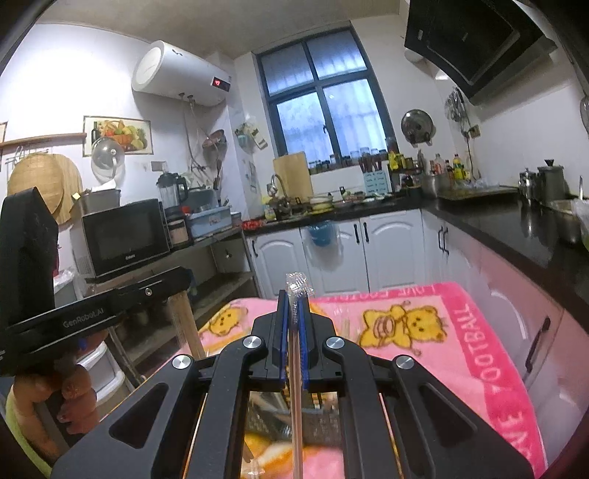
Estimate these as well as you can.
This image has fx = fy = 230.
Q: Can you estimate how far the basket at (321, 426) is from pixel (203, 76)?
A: Around 199.5 cm.
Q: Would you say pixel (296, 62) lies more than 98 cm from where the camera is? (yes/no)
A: Yes
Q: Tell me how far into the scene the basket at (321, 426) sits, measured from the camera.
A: Close to 20.9 cm.
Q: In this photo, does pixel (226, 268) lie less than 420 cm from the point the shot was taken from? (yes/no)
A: Yes
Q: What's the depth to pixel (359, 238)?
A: Maybe 140.9 cm.
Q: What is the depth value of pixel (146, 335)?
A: It's about 90.3 cm away.
